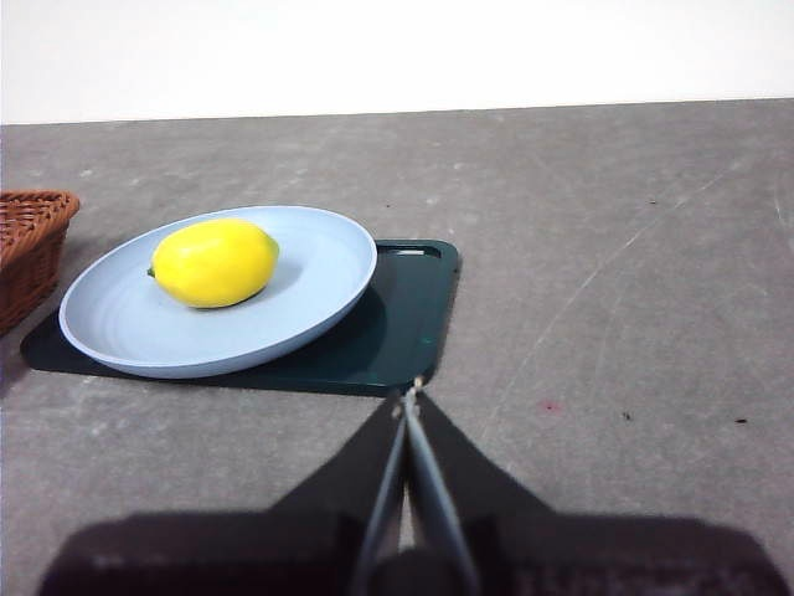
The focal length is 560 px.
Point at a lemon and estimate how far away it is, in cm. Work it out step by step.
Pixel: (214, 263)
Endpoints: (214, 220), (214, 307)
Size in pixels = 307 − 220 = 87 px
Real size ≈ 5.5 cm
Depth = focal length × real size ÷ size in pixels = 560 × 5.5 ÷ 87 = 35.4 cm
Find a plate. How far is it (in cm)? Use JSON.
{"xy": [117, 316], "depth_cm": 36.5}
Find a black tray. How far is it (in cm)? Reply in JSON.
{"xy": [385, 344], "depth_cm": 33.2}
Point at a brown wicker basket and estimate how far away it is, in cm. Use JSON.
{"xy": [29, 253], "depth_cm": 37.1}
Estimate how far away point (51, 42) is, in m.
0.765
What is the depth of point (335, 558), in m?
0.056
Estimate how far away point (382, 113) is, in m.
0.748
